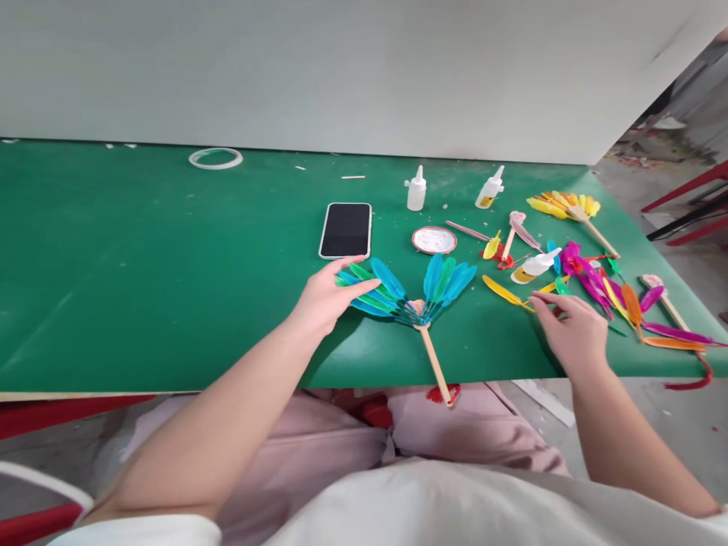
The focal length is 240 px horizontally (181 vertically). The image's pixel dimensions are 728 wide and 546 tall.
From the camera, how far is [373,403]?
0.470 metres

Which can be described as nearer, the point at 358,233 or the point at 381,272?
the point at 381,272

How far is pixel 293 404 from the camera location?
0.352 meters

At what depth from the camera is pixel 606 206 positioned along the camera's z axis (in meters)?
0.395

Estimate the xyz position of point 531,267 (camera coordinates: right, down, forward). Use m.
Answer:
(0.218, -0.009, 0.273)

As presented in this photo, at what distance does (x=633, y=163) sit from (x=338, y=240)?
105.49 inches

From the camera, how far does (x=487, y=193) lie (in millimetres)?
388

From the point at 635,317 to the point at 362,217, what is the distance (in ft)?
1.529

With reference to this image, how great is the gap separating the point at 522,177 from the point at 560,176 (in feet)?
0.308

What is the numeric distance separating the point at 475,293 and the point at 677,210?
2.224 metres

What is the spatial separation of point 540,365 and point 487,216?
333 mm

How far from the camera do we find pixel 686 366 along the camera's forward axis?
23.0 cm

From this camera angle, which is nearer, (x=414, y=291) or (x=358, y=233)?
(x=414, y=291)

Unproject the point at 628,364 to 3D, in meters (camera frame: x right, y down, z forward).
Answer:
(0.353, 0.164, 0.251)

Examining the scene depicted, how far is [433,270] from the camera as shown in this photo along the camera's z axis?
0.311 m

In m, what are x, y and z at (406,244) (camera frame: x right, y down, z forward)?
(0.070, -0.063, 0.385)

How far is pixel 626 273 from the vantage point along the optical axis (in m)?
0.307

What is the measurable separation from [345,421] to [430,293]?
29.6 centimetres

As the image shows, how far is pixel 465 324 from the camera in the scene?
0.967ft

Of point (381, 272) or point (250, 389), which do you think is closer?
point (250, 389)

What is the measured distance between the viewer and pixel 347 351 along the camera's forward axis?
0.982ft
